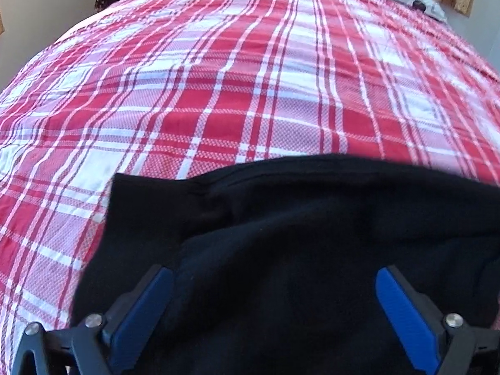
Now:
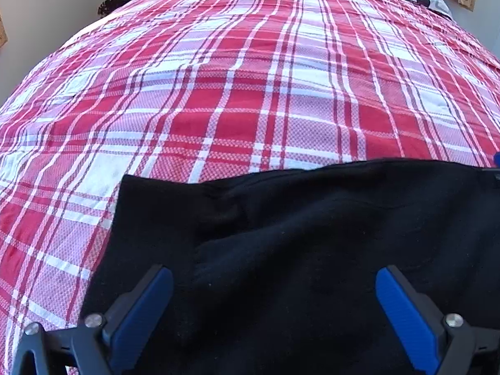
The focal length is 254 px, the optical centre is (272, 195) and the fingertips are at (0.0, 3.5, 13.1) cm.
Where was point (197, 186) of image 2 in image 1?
[185, 184]
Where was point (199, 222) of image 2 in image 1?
[186, 219]
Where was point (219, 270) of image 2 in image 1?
[204, 265]
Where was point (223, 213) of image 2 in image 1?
[208, 209]
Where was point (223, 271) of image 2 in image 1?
[208, 266]
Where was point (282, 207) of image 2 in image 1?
[263, 206]
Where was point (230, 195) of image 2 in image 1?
[215, 192]
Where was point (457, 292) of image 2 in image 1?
[438, 292]
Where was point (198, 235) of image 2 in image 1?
[184, 231]
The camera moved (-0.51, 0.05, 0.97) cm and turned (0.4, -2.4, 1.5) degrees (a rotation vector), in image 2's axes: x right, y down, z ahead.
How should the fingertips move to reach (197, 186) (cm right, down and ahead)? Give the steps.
Match in image 1: (185, 184)
Lens distortion: small
With the camera's turn undone = (185, 184) rotated by (-0.4, 2.4, -1.5) degrees = (197, 188)
Shift in y = 188 - 186 = 2 px, too small to triangulate
Depth by eye ~ 15.5 cm
Right of the camera = (x - centre x) * depth / focal length = (197 - 272) * 15.5 / 254 = -4.6 cm
Down from the camera = (y - centre y) * depth / focal length = (186 - 195) * 15.5 / 254 = -0.5 cm
From the fingertips = (right, down, depth) - fingertips = (-4.6, -0.5, 15.5) - (0.0, 3.5, 13.1) = (-4.6, -4.0, 2.4) cm
If I closed now, would that point be between the fingertips? no
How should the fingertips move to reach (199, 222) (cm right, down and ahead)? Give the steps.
Match in image 1: (186, 219)
Lens distortion: small
With the camera's turn undone = (186, 219) rotated by (-0.4, 2.4, -1.5) degrees = (198, 223)
Shift in x = 198 - 199 = -1 px, too small to triangulate
Depth by eye ~ 13.8 cm
Right of the camera = (x - centre x) * depth / focal length = (199 - 272) * 13.8 / 254 = -4.0 cm
Down from the camera = (y - centre y) * depth / focal length = (222 - 195) * 13.8 / 254 = 1.5 cm
From the fingertips = (right, down, depth) - fingertips = (-4.0, 1.5, 13.8) - (0.0, 3.5, 13.1) = (-4.0, -2.0, 0.7) cm
If I closed now, would that point be between the fingertips? maybe
